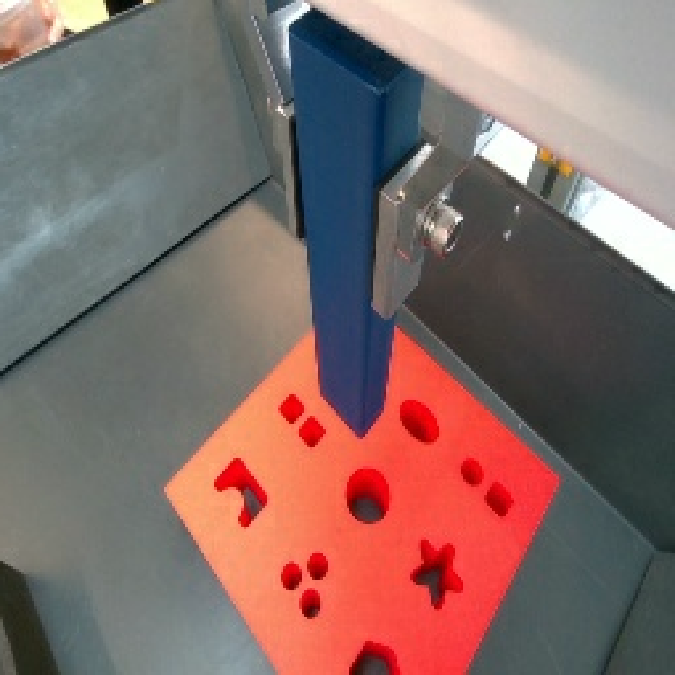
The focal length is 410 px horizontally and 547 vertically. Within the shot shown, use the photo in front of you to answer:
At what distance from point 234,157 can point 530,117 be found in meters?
0.541

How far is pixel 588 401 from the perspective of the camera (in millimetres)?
363

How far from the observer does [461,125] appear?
0.098m

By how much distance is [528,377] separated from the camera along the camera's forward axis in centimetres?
39.8

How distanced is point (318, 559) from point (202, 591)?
107mm

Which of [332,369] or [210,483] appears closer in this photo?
[332,369]

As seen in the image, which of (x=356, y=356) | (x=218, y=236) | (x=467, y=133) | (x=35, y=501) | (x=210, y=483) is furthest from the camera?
(x=218, y=236)

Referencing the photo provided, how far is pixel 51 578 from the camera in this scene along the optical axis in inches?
13.41

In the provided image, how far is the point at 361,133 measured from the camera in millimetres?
108

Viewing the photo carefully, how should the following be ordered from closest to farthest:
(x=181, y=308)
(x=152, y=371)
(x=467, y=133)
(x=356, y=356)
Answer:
(x=467, y=133) → (x=356, y=356) → (x=152, y=371) → (x=181, y=308)

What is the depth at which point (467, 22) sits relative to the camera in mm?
68

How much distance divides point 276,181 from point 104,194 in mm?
217

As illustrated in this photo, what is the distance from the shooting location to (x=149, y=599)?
1.098 feet

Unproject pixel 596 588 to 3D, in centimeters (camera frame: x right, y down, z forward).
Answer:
(21.5, 15.6, 34.4)

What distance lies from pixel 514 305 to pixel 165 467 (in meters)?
0.348

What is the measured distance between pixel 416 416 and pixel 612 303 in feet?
0.560

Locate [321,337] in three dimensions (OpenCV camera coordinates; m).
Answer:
(-0.007, 0.000, 0.187)

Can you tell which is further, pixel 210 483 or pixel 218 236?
pixel 218 236

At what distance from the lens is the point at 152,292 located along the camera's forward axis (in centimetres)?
48.5

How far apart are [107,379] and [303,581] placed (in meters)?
0.274

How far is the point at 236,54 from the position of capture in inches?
21.99

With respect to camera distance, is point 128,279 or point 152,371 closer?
point 152,371

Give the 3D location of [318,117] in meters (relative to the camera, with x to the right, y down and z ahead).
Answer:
(-0.005, -0.046, 0.116)
